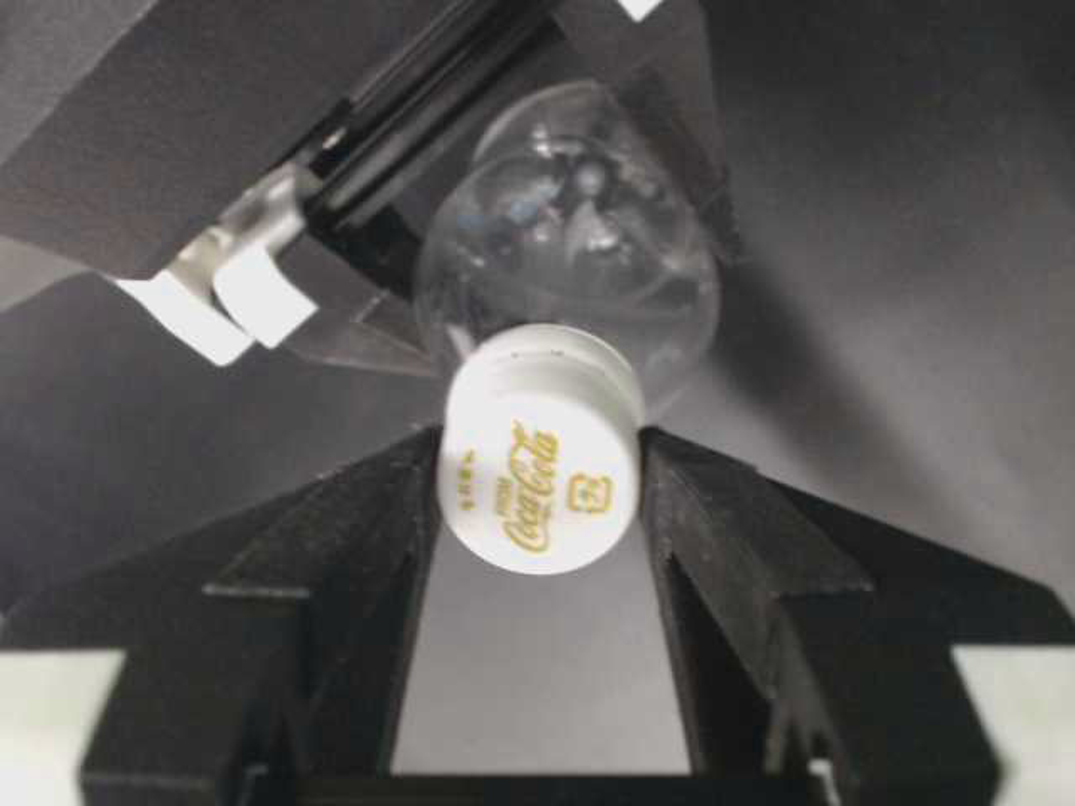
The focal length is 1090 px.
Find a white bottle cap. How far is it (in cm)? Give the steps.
Location: (540, 471)
Edges: (534, 573), (545, 325)
Size in the image = √((545 - 534)² + (573 - 325)²) = 248 px
True size ≈ 4.1 cm
Depth = focal length × true size / size in the image = 1090 × 4.1 / 248 = 18.0 cm
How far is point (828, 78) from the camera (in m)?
0.322
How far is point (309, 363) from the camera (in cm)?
37.1
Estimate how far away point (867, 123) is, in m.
0.327
